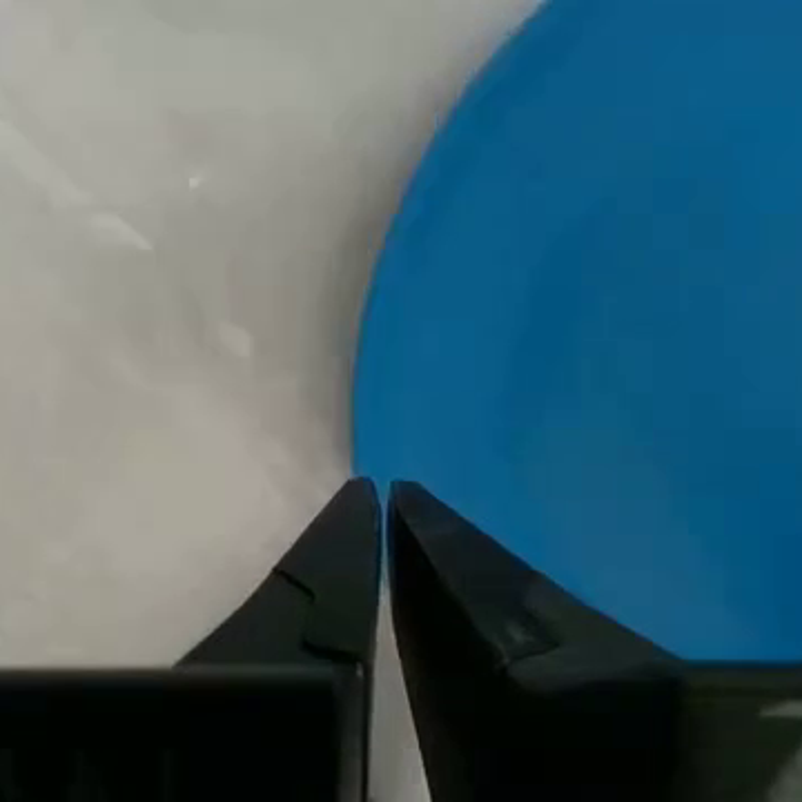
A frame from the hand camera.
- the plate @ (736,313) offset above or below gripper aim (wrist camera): up by 0.8 centimetres
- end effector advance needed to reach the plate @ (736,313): 9.5 centimetres
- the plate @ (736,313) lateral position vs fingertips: right by 10.0 centimetres
